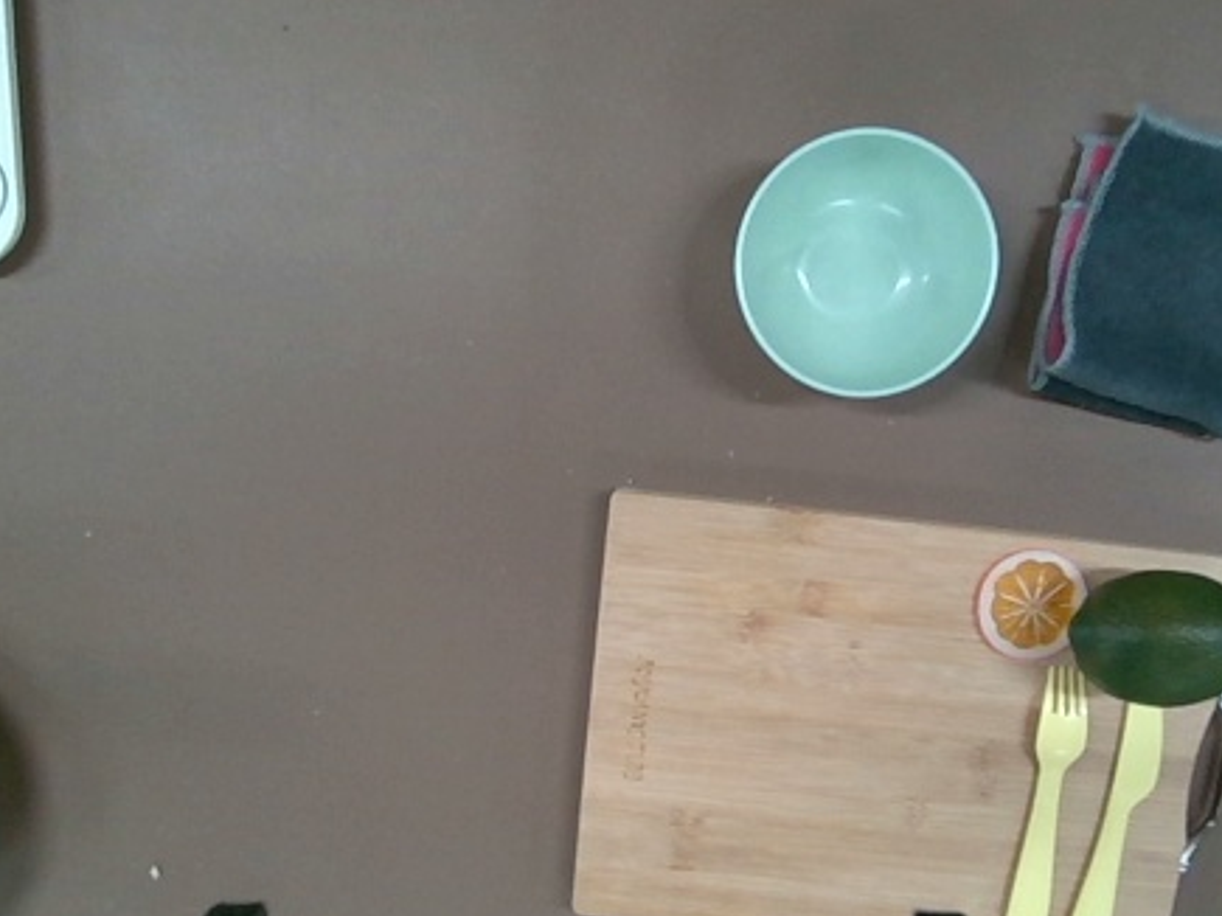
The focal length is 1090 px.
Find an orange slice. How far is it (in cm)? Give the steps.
Pixel: (1032, 594)
Edges: (1006, 655), (1047, 551)
Apparent size = √((1047 - 1006)² + (655 - 551)²) = 112 px
True size ≈ 5.8 cm
Depth = focal length × true size / apparent size = 1090 × 5.8 / 112 = 56.4 cm
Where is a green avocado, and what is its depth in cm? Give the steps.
Pixel: (1161, 636)
Edges: (1164, 571), (1164, 706)
Apparent size = 706 - 571 = 135 px
True size ≈ 6.4 cm
Depth = focal length × true size / apparent size = 1090 × 6.4 / 135 = 51.7 cm
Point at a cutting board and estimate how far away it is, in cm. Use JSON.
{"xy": [813, 762], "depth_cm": 57.7}
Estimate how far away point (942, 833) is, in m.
0.583
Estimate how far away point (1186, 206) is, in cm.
52.0
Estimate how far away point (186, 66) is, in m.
0.534
